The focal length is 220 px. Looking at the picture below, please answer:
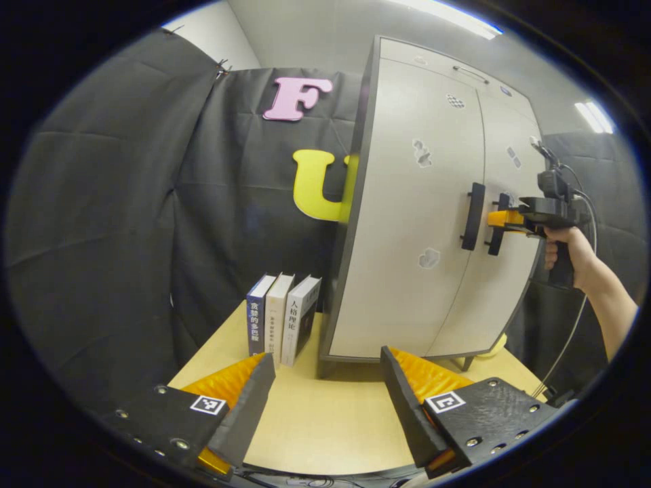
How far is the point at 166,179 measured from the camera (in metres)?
0.661

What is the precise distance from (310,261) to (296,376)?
1.739 feet

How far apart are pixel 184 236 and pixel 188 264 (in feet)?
0.489

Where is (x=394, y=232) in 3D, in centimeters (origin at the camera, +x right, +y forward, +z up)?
(13.3, 40.3, 2.6)

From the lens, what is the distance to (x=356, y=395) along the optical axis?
1.405 feet

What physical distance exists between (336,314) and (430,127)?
0.499 m

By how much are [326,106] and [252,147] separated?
0.408 m

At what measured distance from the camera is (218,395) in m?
0.076

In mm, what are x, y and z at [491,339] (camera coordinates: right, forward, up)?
(527, 466, -341)

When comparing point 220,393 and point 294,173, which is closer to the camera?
point 220,393

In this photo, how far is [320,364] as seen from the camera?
0.551 metres

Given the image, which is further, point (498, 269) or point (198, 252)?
point (198, 252)

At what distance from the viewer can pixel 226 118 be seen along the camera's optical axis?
77.7cm

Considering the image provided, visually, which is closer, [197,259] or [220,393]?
[220,393]

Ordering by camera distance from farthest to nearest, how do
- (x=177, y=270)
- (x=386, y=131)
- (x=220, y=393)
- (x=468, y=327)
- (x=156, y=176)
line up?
(x=177, y=270), (x=156, y=176), (x=468, y=327), (x=386, y=131), (x=220, y=393)

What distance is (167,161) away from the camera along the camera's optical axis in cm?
63.8

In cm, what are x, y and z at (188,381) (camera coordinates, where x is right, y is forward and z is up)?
(-33.0, 33.7, -37.6)

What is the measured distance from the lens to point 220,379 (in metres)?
0.092

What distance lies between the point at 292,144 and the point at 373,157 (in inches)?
23.50

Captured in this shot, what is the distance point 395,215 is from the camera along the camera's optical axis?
15.61 inches

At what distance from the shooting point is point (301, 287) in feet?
1.903

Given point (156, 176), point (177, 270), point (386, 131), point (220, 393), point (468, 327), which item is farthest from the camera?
point (177, 270)

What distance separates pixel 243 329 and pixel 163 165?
77.8 cm
